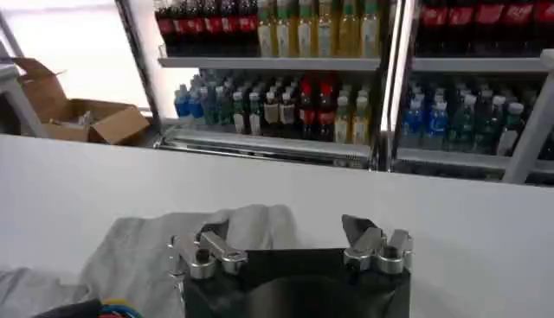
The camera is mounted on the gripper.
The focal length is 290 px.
Estimate the camera's range to the point at (328, 134).
about 114.4 cm

Estimate the camera's range to the point at (38, 155).
about 42.2 cm

Estimate the camera's range to the point at (115, 278).
about 23.4 cm

Estimate the camera's range to the point at (313, 175).
about 33.1 cm

Estimate the camera's range to the point at (74, 233).
about 28.1 cm

Estimate the camera's range to the point at (314, 14).
about 96.5 cm

